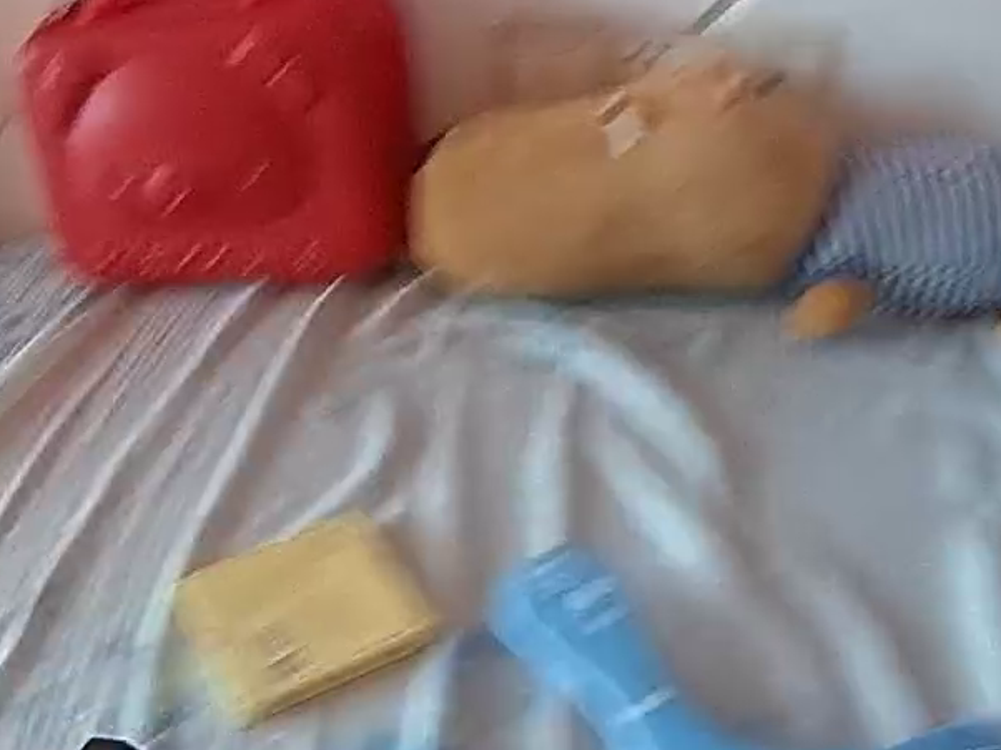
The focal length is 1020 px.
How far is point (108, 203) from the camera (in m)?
0.690
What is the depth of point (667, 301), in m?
0.719
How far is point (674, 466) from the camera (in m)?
0.574
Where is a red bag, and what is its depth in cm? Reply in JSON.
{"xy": [210, 128], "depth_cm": 64.6}
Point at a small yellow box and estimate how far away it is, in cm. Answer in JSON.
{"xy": [321, 609], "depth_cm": 48.5}
